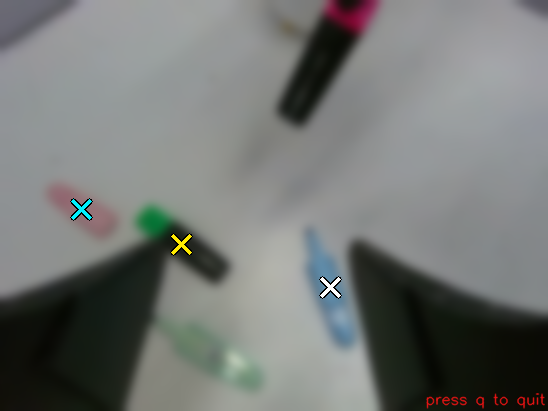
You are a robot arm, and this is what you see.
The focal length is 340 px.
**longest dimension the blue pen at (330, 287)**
0.117 meters

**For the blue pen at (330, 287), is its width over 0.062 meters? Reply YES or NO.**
NO

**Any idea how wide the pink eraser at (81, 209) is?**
0.026 meters

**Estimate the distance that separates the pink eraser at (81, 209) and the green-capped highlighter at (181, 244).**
0.114 meters

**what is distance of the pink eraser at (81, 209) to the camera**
0.343 meters

